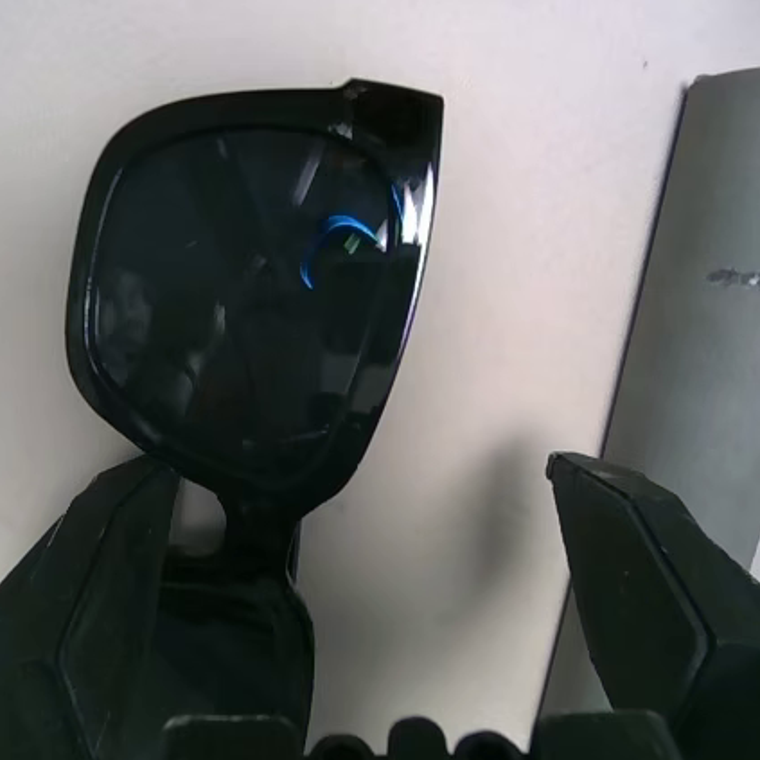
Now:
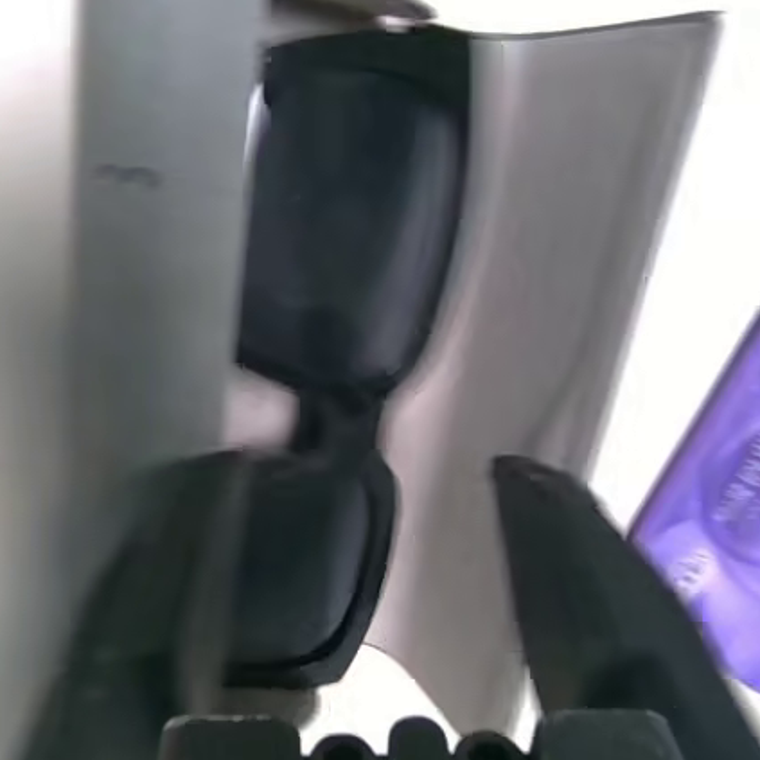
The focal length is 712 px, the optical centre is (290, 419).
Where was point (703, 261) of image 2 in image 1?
out of view
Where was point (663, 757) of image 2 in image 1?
on the gripper
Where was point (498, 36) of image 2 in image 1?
out of view
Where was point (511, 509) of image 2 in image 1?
on the gripper
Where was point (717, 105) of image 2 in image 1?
out of view
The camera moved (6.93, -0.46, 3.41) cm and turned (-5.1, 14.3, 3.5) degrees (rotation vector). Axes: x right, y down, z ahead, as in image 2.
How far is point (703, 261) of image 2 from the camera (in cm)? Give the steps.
In image 1: out of view, so can't triangulate
Depth by eye ~ 21.4 cm
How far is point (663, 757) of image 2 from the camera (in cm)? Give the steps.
In image 1: it moves with the camera, so can't triangulate
Depth by eye ~ 6.0 cm
